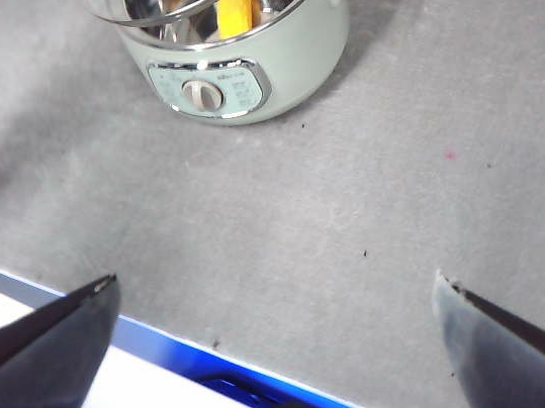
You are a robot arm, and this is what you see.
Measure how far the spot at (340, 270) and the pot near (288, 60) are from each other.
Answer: Approximately 20.7cm
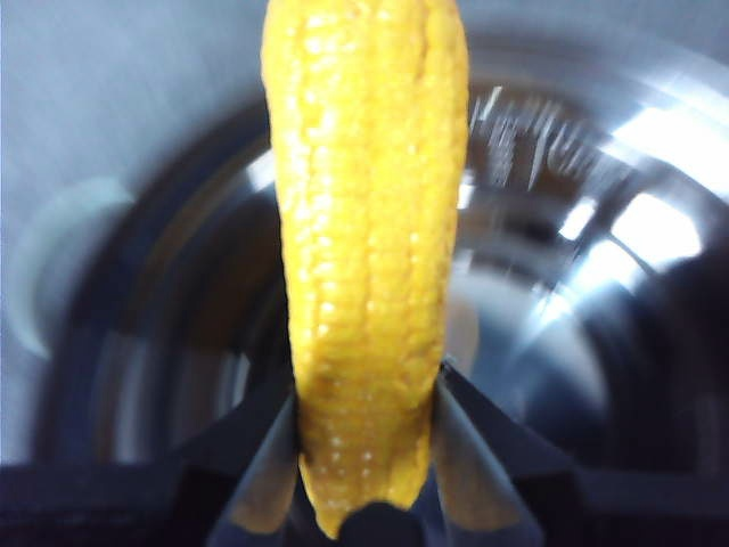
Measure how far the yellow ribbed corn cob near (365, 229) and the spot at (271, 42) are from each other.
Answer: Approximately 3.5cm
